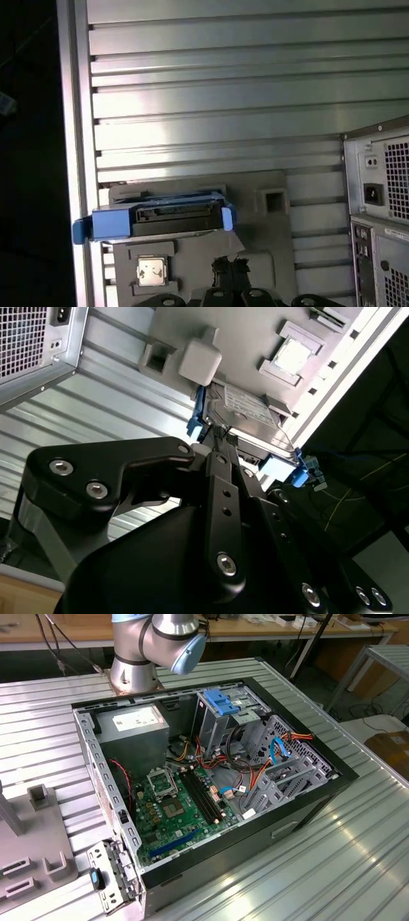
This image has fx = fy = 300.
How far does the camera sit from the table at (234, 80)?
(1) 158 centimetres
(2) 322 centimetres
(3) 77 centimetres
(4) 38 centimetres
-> (4)
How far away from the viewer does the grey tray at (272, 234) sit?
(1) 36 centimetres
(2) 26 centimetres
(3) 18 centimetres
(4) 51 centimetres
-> (1)
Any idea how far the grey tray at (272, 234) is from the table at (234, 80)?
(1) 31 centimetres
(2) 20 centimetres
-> (2)
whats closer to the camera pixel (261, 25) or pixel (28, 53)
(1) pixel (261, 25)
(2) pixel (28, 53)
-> (1)
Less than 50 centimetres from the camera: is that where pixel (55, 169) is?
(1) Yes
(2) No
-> (2)
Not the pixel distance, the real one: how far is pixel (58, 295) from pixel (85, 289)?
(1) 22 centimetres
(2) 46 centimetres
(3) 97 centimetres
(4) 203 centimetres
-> (3)
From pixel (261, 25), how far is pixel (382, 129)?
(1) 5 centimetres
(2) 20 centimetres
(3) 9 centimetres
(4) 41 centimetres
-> (2)
